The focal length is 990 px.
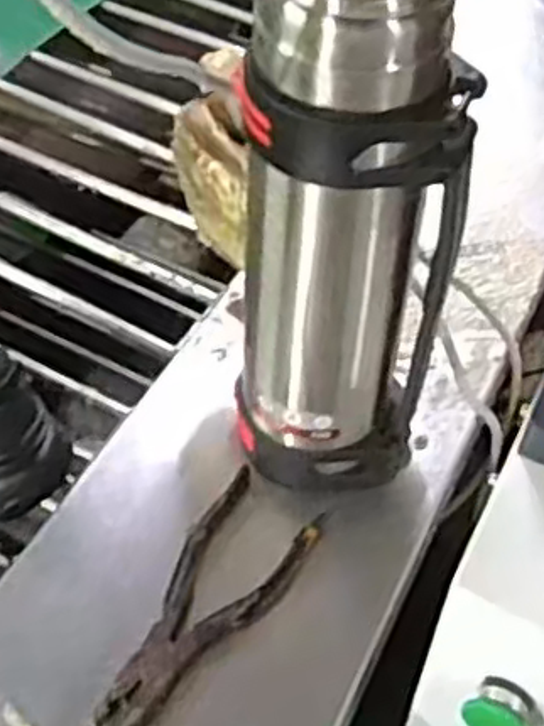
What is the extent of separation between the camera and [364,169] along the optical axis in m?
0.524

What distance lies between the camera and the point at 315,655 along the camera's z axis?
665 millimetres

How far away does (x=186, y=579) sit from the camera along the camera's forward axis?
690 mm

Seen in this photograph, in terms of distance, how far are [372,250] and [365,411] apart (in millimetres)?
149

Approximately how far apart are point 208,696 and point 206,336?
28.4 cm

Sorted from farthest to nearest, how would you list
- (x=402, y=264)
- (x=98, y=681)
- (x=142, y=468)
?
(x=142, y=468)
(x=98, y=681)
(x=402, y=264)

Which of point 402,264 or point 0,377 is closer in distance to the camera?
point 402,264

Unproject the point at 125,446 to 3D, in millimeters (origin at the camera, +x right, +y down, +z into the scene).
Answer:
(-108, 59, 775)

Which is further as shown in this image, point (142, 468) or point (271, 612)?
point (142, 468)

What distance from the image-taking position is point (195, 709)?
65.3cm

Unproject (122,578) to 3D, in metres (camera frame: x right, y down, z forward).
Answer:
(-0.097, 0.138, 0.699)

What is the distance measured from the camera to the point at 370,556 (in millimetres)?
709

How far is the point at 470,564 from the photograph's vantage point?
55.0 cm

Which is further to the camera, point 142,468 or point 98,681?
point 142,468

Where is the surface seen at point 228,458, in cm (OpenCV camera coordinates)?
(-3.1, 6.8, 77.3)

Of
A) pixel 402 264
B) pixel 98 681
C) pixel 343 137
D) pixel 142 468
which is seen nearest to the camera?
pixel 343 137

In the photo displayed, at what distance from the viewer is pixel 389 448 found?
28.50 inches

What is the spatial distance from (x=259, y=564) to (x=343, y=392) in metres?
0.138

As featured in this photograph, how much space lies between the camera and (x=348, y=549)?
0.707m

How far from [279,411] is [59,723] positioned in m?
0.226

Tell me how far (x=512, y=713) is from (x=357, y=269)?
26.2 cm

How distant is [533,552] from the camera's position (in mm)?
554

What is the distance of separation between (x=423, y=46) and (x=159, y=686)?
0.414 meters
